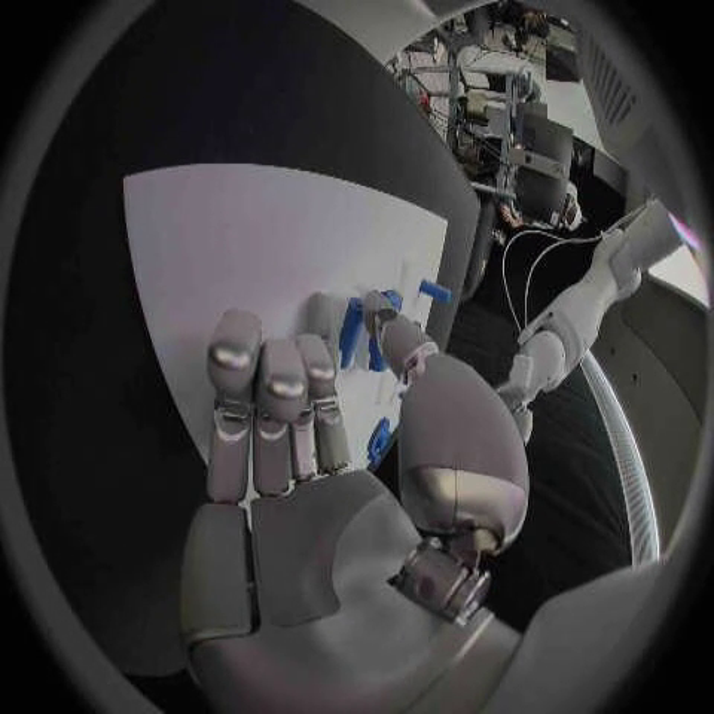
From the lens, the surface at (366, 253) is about 16.2 centimetres away.
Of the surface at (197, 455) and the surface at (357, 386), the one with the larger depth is the surface at (357, 386).
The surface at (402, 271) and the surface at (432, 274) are 12.3 centimetres apart.
